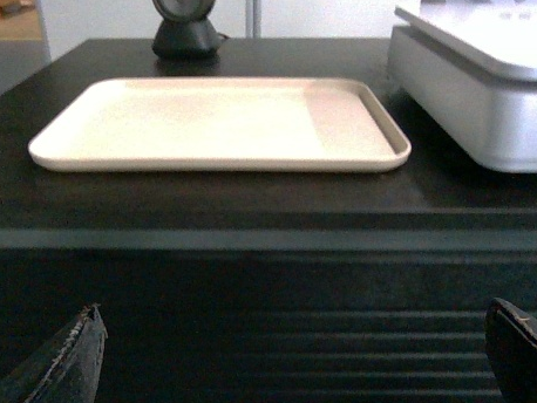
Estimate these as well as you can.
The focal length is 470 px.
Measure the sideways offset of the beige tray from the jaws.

12.8 centimeters to the left to line up with the beige tray.

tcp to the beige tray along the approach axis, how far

Around 37.3 centimeters forward.

